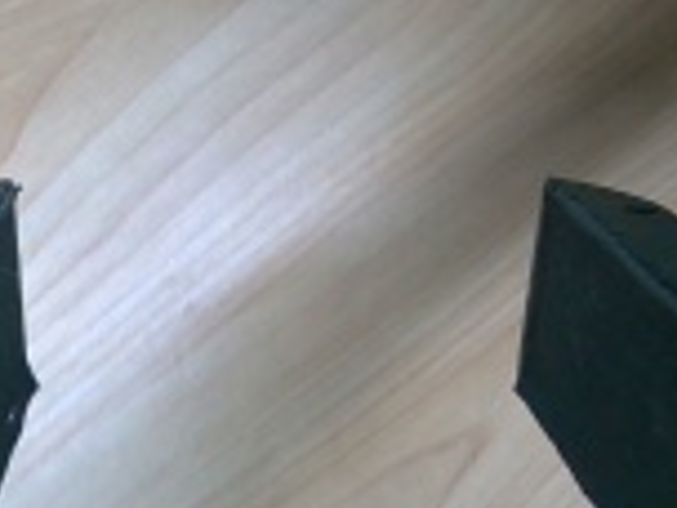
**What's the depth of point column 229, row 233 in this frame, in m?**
0.205 meters or so.

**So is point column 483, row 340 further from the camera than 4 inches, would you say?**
yes

